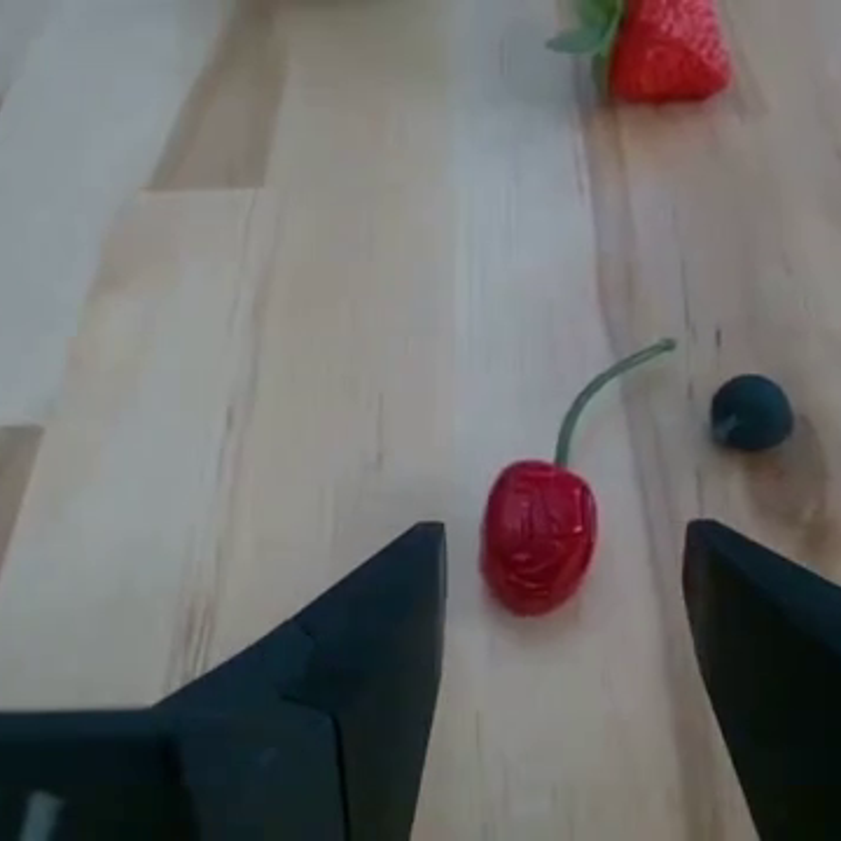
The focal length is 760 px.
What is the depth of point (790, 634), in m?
0.073
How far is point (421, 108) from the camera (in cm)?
20.8
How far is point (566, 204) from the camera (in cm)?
18.8
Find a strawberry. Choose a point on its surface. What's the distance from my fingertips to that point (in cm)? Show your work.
Where the fingertips would meet: at (570, 554), depth ~ 10.9 cm
Strawberry: at (657, 45), depth ~ 18.9 cm
Ahead = object depth - fingertip depth = 18.9 - 10.9 = 8.0 cm
Right of the fingertips ~ 3.0 cm
Down from the fingertips ~ -11.3 cm
Distance = sqrt(ahead**2 + right**2 + down**2) = sqrt(8.0**2 + 3.0**2 + (-11.3)**2) = 14.2 cm
